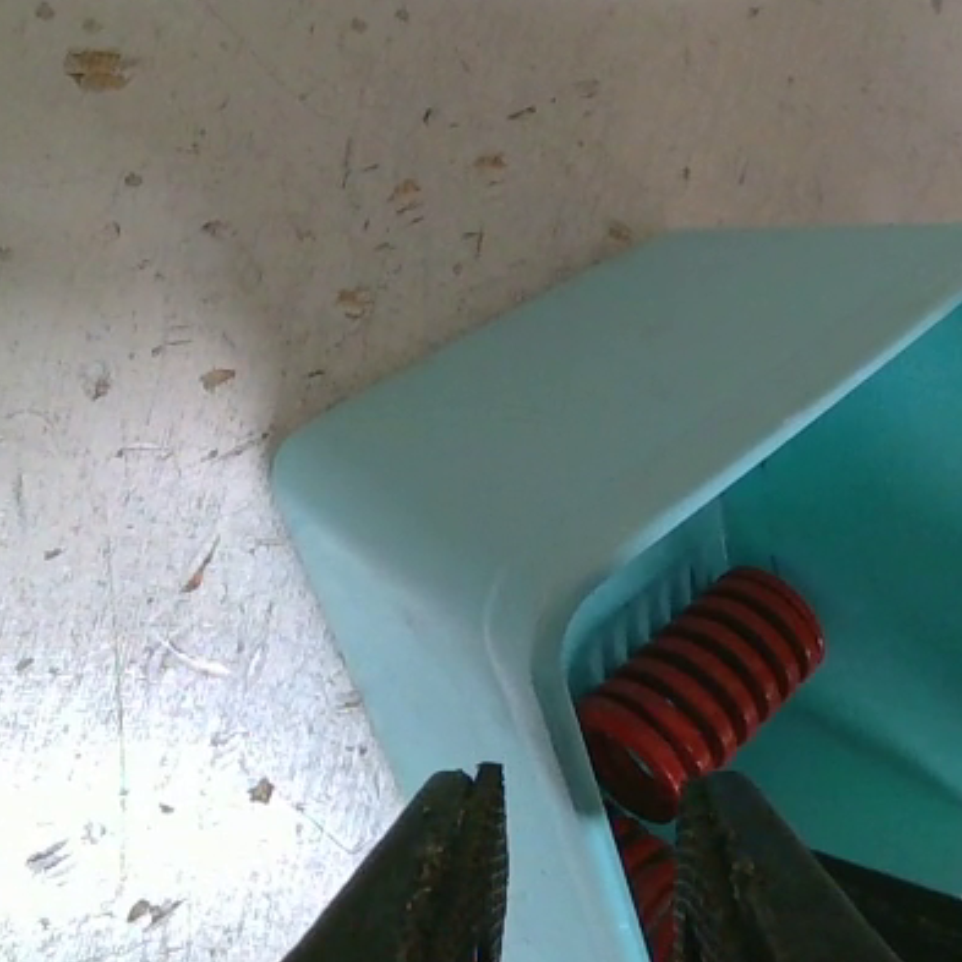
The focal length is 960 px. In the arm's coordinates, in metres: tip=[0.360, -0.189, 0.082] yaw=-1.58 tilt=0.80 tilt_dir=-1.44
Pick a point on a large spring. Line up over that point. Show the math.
Large spring: at (698, 669)
Spot straight below the gripper: (568, 802)
Offset right in the image ≈ 0.076 m
Offset up in the image ≈ -0.035 m (measured parallel to the ground, though from here the point appears above the landing spot)
Image right, in the arm's axes = (cos(yaw), sin(yaw)) = (cos(-1.58), sin(-1.58)) = (-0.009, -1.000)
Image up, in the arm's axes = (-sin(yaw), cos(yaw)) = (1.000, -0.009)
Move = offset right × image right + offset up × image up = 0.076 × (-0.009, -1.000) + (-0.035) × (1.000, -0.009) = (-0.036, -0.076) m
Goal = tip + move = (0.360, -0.189) + (-0.036, -0.076) = (0.324, -0.265) m
Distance to move = √((-0.036)² + (-0.076)²) = 0.084 m
Lined up before the move (within 0.02 m)? 0.084 ≥ 0.02, so no
